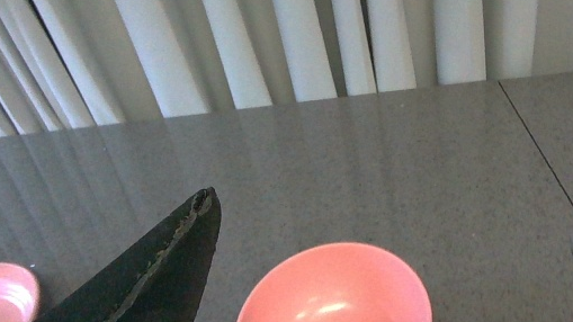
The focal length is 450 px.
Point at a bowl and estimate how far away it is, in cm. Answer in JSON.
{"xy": [341, 302], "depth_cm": 36.5}
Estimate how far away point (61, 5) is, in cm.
64.9
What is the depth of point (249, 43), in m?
0.682
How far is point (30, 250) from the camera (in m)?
0.490
